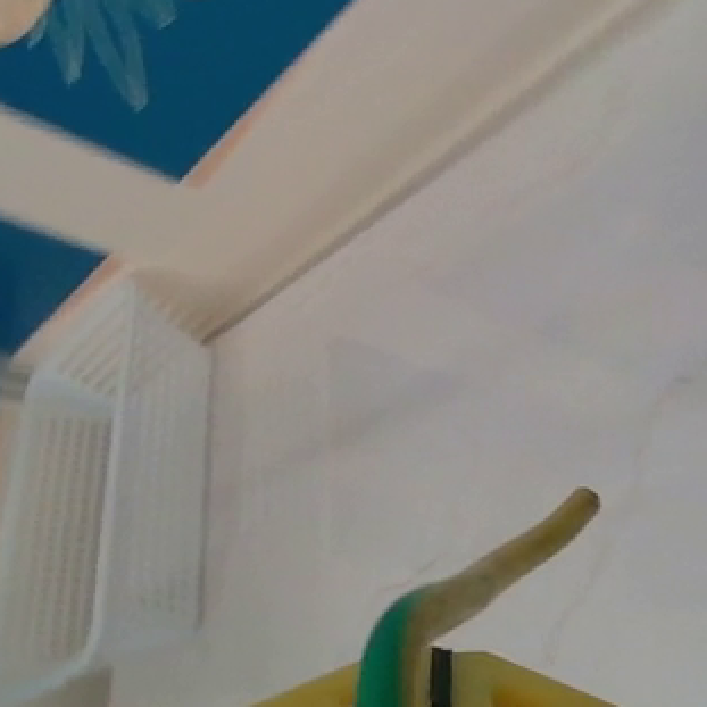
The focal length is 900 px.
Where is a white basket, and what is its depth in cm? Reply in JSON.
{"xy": [87, 489], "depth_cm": 92.9}
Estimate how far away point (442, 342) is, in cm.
60.1
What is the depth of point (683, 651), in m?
0.406
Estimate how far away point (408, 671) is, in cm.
8.2
